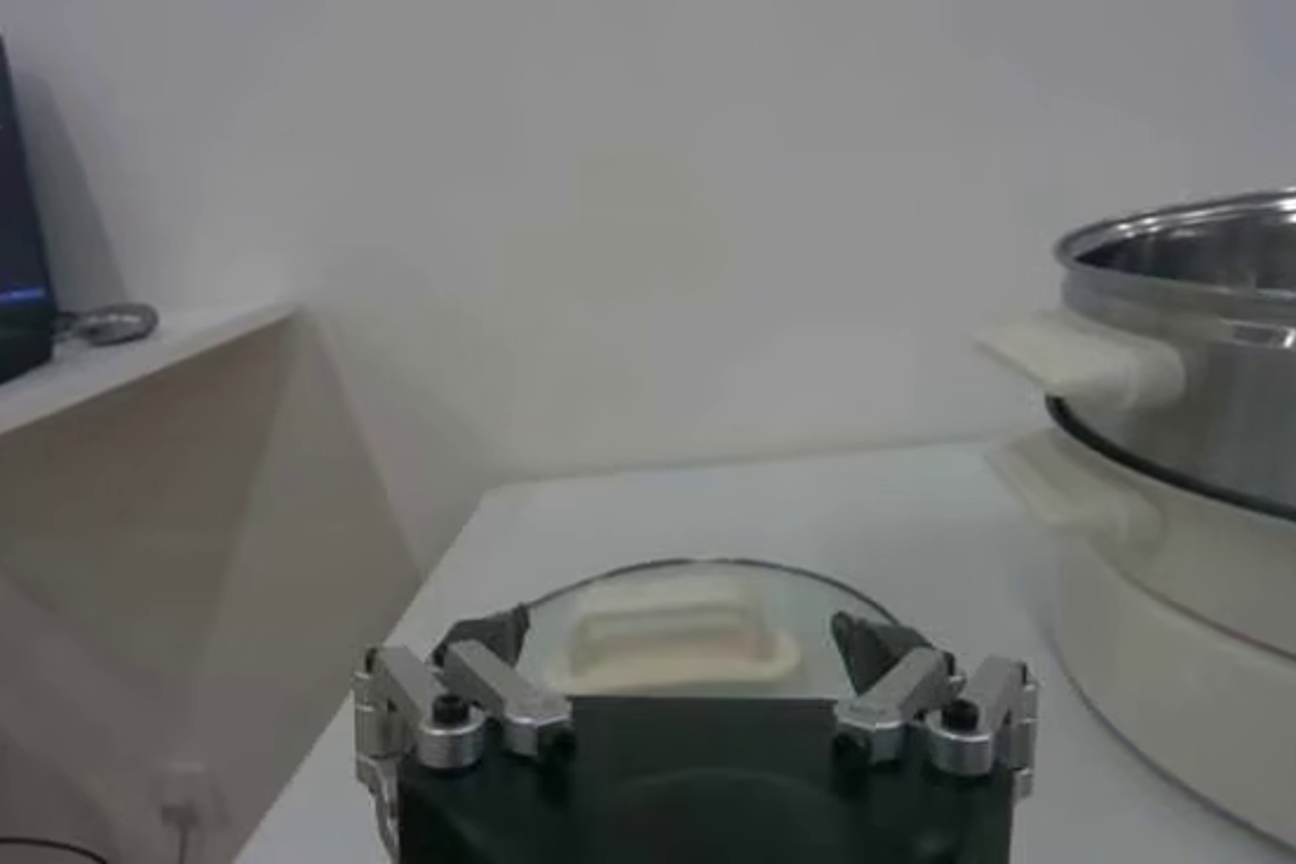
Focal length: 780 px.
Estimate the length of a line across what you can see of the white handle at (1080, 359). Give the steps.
Real span ≈ 8.0 cm
Opposite edges: (989, 330), (1178, 391)
Apparent span = √((1178 - 989)² + (391 - 330)²) = 199 px
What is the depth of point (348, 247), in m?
0.716
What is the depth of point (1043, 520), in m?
0.312
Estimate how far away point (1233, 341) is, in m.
0.251
